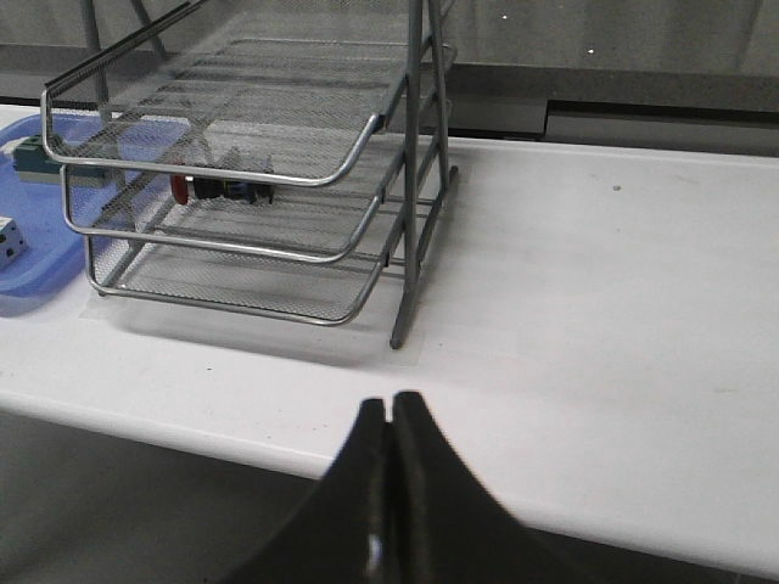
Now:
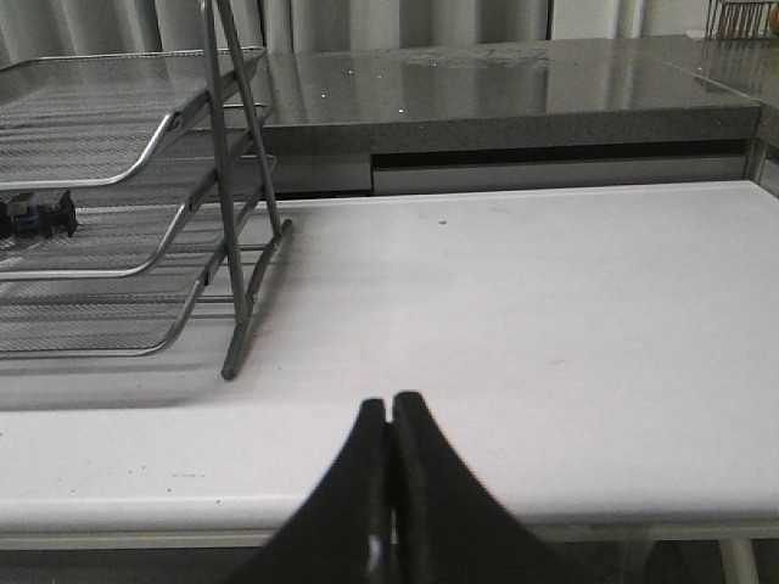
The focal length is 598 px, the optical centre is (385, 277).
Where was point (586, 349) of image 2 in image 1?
[756, 380]
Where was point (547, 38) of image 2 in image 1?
out of view
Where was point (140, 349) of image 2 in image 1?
[327, 320]
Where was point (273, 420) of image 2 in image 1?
[434, 401]
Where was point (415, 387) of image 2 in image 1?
[569, 393]
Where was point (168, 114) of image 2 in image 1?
[372, 116]
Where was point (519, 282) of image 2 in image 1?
[693, 281]
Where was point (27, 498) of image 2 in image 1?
[234, 436]
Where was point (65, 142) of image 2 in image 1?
[269, 110]
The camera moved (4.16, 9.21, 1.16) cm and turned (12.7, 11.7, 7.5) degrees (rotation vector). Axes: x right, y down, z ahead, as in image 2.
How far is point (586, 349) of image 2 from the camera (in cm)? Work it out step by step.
Same point in image 1: (756, 380)
Lens distortion: small
Without the rotation = (756, 380) rotated by (-12.7, -11.7, -7.5) degrees = (636, 465)
Disparity in y = 465 - 349 = 116 px
Pixels from centre = 465 - 277 = 188 px
Depth = (focal length × move down - pixels from centre × move ahead) / disparity = (598 × 9.21 - 188 × 1.16) / 116 = (5507.58 - 218.08) / 116 = 5289.5 / 116 = 45.6 cm
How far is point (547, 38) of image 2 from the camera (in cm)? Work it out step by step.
Same point in image 1: out of view, so can't triangulate
Depth by eye ≈ 120.7 cm
